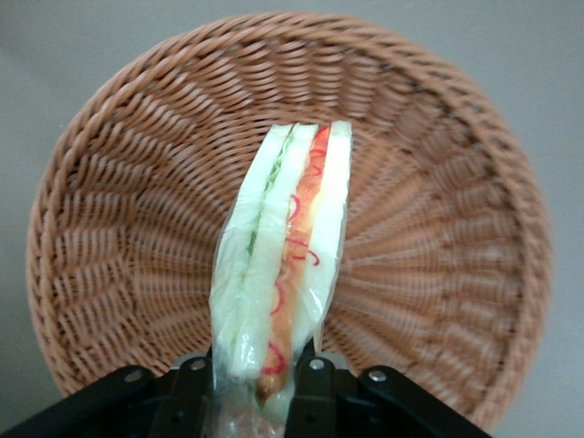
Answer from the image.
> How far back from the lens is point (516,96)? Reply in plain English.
That's 23.8 cm.
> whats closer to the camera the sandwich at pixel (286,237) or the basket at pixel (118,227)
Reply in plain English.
The sandwich, it seems.
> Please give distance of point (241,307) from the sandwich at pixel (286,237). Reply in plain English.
That's roughly 3.4 cm.
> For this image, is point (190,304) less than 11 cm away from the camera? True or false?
false
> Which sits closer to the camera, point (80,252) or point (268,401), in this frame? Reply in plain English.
I'd say point (268,401).
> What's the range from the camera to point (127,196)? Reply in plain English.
About 22.9 cm.
